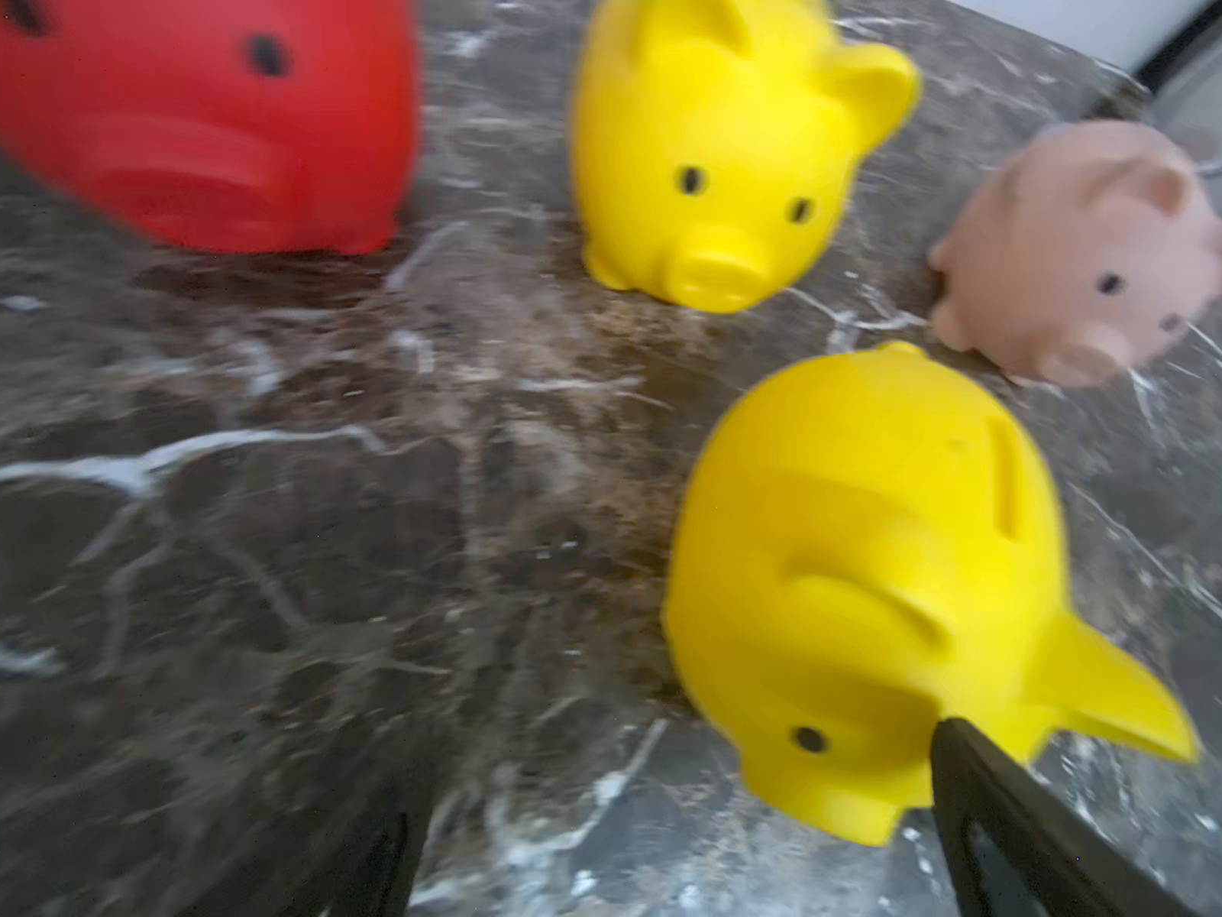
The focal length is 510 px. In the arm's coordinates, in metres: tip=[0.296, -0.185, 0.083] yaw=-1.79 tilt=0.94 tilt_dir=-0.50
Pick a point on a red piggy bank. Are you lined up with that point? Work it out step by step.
Red piggy bank: pixel (221, 119)
Where the gripper would land if lowered vertically: (596, 730)
Gap right in the picture ≈ -0.105 m
Gap up in the picture ≈ 0.117 m
Picture right, in the arm's axes = (cos(yaw), sin(yaw)) = (cos(-1.79), sin(-1.79)) = (-0.217, -0.976)
Picture up, in the arm's axes = (-sin(yaw), cos(yaw)) = (0.976, -0.217)
Move = gap right × picture right + gap up × picture up = -0.105 × (-0.217, -0.976) + 0.117 × (0.976, -0.217) = (0.137, 0.077) m
New position = tip + move = (0.296, -0.185) + (0.137, 0.077) = (0.433, -0.108) m
Distance to move = √(0.137² + 0.077²) = 0.157 m
Lined up (within 0.02 m)? 0.157 ≥ 0.02, so no
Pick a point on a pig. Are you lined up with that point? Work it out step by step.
Pig: pixel (735, 112)
Where the gripper would land if lowered vertically: (596, 730)
Gap right in the picture ≈ 0.011 m
Gap up in the picture ≈ 0.148 m
Picture right, in the arm's axes = (cos(yaw), sin(yaw)) = (cos(-1.79), sin(-1.79)) = (-0.217, -0.976)
Picture up, in the arm's axes = (-sin(yaw), cos(yaw)) = (0.976, -0.217)
Move = gap right × picture right + gap up × picture up = 0.011 × (-0.217, -0.976) + 0.148 × (0.976, -0.217) = (0.142, -0.043) m
New position = tip + move = (0.296, -0.185) + (0.142, -0.043) = (0.438, -0.228) m
Distance to move = √(0.142² + (-0.043)²) = 0.148 m
Lined up (within 0.02 m)? 0.148 ≥ 0.02, so no
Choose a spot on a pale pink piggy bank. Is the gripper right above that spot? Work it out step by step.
Pale pink piggy bank: pixel (1086, 256)
Where the gripper would land if lowered vertically: (596, 730)
Gap right in the picture ≈ 0.178 m
Gap up in the picture ≈ 0.164 m
Picture right, in the arm's axes = (cos(yaw), sin(yaw)) = (cos(-1.79), sin(-1.79)) = (-0.217, -0.976)
Picture up, in the arm's axes = (-sin(yaw), cos(yaw)) = (0.976, -0.217)
Move = gap right × picture right + gap up × picture up = 0.178 × (-0.217, -0.976) + 0.164 × (0.976, -0.217) = (0.121, -0.209) m
New position = tip + move = (0.296, -0.185) + (0.121, -0.209) = (0.417, -0.394) m
Distance to move = √(0.121² + (-0.209)²) = 0.241 m
Lined up (within 0.02 m)? 0.241 ≥ 0.02, so no
